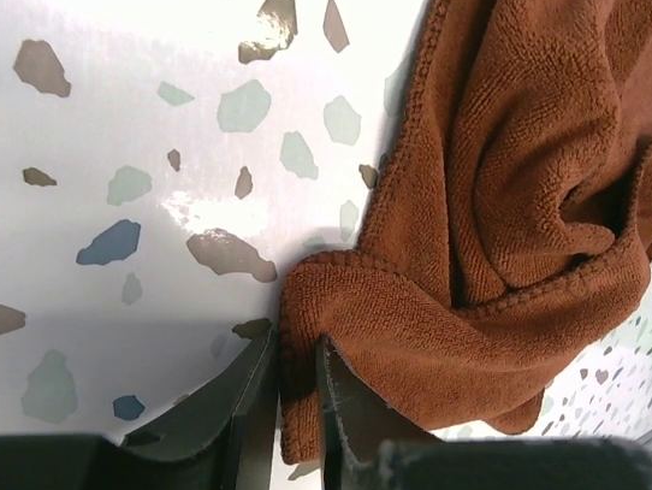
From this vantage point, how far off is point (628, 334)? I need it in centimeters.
Point (628, 334) sits about 36.2 centimeters away.

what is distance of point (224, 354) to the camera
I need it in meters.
Close to 0.142 meters.

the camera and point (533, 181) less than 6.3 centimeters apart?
No.

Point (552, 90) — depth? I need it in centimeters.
Roughly 13.8 centimeters.

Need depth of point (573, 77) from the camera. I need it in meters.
That's 0.136 meters.

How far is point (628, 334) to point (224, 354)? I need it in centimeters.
Roughly 34.8 centimeters.

